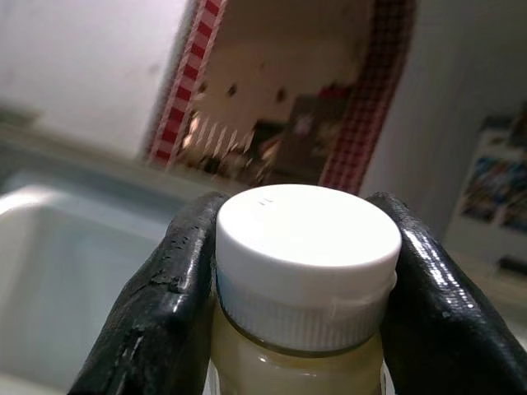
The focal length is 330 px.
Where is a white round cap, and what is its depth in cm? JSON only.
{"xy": [308, 253], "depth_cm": 5.7}
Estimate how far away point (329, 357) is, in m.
0.06
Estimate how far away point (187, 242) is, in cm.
6.8
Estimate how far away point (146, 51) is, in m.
0.88
